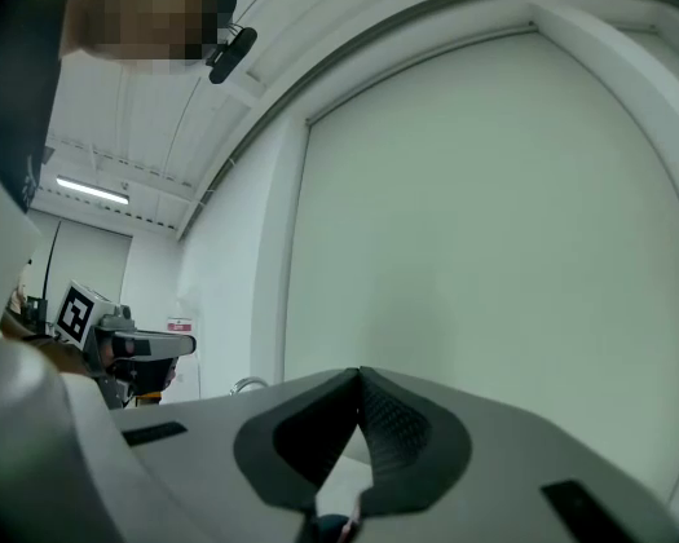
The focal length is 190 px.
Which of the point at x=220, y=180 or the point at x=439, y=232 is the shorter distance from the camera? the point at x=439, y=232
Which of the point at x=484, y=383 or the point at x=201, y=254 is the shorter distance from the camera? the point at x=484, y=383
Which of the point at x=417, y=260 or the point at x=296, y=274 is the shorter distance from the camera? the point at x=417, y=260
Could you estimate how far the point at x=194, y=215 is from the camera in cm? around 267.2cm
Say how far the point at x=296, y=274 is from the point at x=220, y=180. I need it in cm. around 198.4cm
